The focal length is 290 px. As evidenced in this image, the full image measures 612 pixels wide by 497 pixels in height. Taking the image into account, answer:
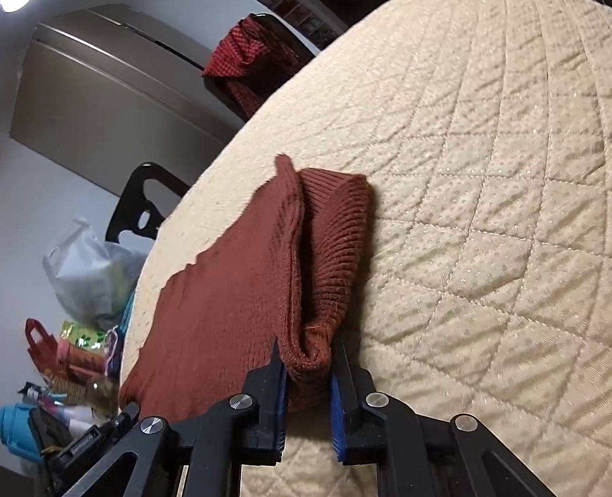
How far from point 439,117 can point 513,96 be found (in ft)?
0.17

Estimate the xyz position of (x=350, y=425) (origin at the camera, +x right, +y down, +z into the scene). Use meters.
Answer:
(0.012, 0.048, 0.068)

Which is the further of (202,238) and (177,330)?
(202,238)

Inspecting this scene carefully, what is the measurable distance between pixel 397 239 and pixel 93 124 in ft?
4.30

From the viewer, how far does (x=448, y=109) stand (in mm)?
154

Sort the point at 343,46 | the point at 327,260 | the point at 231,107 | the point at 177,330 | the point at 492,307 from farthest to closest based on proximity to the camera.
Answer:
the point at 231,107, the point at 343,46, the point at 177,330, the point at 327,260, the point at 492,307

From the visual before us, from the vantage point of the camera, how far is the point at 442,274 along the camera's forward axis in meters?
0.12

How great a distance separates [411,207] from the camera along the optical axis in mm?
146

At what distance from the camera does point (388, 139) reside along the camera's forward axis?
186 mm

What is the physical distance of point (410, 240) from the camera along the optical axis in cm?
13.8

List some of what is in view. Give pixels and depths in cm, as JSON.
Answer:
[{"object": "cover", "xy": [520, 191], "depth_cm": 10.1}]

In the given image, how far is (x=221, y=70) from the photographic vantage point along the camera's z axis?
2.753 ft

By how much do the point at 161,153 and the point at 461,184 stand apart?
1.22 meters

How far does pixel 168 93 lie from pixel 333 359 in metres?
1.13

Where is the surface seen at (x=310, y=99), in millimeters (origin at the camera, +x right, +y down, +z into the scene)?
(6, -194, 343)

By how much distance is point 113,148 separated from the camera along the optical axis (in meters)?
1.00

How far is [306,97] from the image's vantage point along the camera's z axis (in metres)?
0.36

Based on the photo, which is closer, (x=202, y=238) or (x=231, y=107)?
(x=202, y=238)
